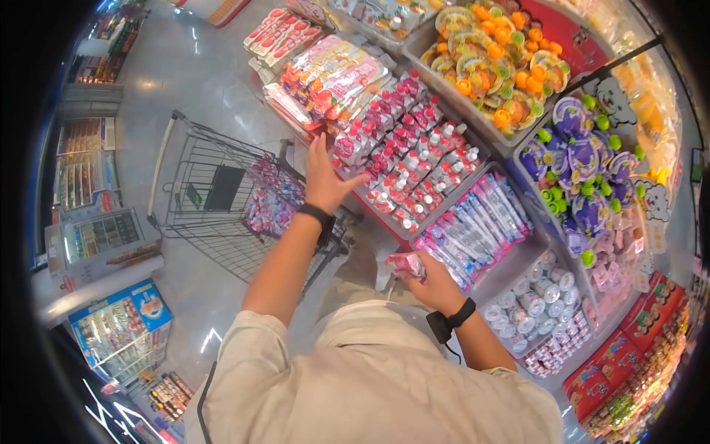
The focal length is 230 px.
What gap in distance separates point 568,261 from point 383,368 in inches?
23.93

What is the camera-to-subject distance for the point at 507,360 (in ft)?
1.055

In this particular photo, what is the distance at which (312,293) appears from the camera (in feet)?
4.806

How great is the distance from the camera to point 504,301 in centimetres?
53.1

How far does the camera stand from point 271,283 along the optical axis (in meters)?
0.333

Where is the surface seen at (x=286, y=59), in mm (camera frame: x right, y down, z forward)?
(-252, -482, 516)

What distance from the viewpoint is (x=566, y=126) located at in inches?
11.89

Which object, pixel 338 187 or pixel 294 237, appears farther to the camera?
pixel 338 187

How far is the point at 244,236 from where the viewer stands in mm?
1004

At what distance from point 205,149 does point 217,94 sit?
4.292 feet

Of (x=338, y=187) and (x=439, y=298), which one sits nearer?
(x=439, y=298)

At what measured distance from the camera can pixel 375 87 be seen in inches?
19.01

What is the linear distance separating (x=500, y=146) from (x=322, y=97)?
455mm

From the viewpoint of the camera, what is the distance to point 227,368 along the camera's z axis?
0.179m

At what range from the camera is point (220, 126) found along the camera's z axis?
4.441 feet

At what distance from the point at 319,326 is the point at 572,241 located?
2.166ft

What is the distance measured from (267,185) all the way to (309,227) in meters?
0.678

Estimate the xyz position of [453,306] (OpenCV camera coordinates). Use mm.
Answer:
(152, 160, 382)

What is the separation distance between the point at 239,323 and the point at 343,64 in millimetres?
577

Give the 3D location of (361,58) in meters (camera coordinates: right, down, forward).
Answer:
(-0.023, -0.396, 0.452)
